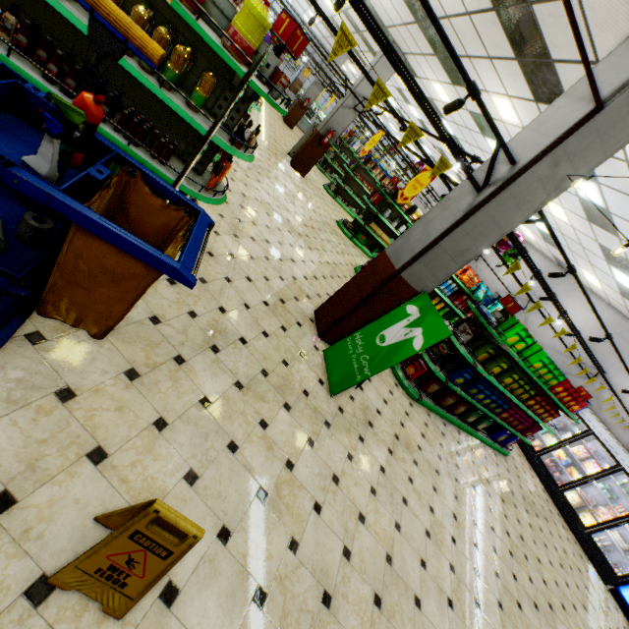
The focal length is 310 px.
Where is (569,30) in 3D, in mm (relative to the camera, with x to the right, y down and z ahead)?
(3317, -3687, 4090)

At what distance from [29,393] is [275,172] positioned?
921cm

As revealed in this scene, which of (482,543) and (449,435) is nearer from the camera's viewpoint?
(482,543)

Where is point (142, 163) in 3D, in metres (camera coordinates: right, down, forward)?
(-1.63, -1.44, 2.99)

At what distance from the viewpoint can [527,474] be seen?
8852 mm

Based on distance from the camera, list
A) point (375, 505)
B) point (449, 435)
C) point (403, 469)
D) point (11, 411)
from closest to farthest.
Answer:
point (11, 411) → point (375, 505) → point (403, 469) → point (449, 435)

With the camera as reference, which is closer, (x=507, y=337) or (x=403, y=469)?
(x=403, y=469)

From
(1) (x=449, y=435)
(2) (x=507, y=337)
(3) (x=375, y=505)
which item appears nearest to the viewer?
(3) (x=375, y=505)

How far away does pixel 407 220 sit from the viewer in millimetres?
11750

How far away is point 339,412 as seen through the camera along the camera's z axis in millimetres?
4066

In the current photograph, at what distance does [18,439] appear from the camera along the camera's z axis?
1.70m

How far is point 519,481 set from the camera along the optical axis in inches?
311

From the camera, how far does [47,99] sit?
1650 mm

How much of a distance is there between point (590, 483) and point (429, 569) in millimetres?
8761

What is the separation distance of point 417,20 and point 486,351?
26.1 feet

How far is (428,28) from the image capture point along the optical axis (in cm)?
737

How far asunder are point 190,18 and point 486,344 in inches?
238

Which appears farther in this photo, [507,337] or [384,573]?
[507,337]

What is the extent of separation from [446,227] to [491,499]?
17.1ft

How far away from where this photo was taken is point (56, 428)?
72.9 inches

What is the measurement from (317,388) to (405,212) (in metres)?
9.20

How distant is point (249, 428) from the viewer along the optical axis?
2859mm

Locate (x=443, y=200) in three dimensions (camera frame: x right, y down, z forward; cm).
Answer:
(177, -157, 431)
